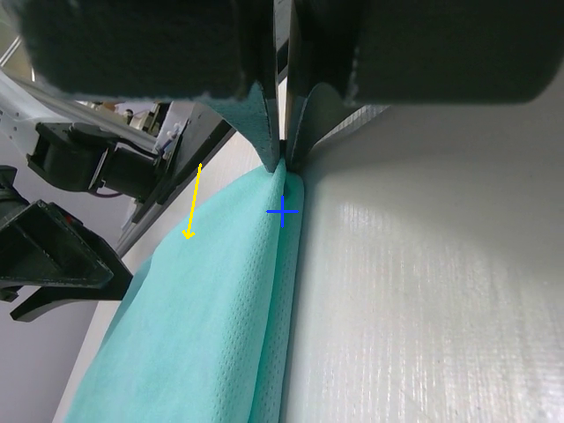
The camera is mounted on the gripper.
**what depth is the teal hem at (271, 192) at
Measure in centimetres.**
13.3 centimetres

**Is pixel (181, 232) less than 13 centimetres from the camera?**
no

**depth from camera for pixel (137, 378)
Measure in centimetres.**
17.9 centimetres

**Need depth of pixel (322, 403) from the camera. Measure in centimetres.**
8.5 centimetres

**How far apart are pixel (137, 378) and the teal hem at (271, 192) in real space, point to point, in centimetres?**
12.7 centimetres

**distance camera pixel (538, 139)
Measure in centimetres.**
6.2 centimetres

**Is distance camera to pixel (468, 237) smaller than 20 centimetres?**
yes

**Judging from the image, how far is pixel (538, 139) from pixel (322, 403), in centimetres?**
7.5 centimetres

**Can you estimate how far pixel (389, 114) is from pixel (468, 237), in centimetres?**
5.1 centimetres

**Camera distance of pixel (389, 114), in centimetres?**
10.4 centimetres

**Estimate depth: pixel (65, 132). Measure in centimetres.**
42.6 centimetres

